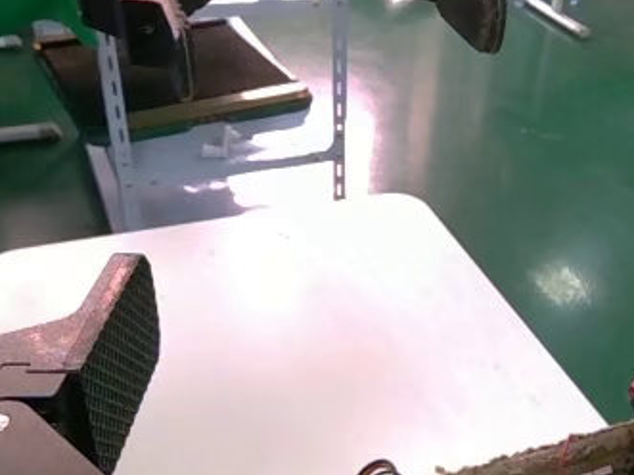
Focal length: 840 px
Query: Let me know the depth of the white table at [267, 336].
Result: 95 centimeters
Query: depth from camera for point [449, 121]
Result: 298 centimeters
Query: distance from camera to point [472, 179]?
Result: 263 centimeters
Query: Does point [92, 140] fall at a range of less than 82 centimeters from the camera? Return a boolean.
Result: false
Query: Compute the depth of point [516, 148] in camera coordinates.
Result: 279 centimeters
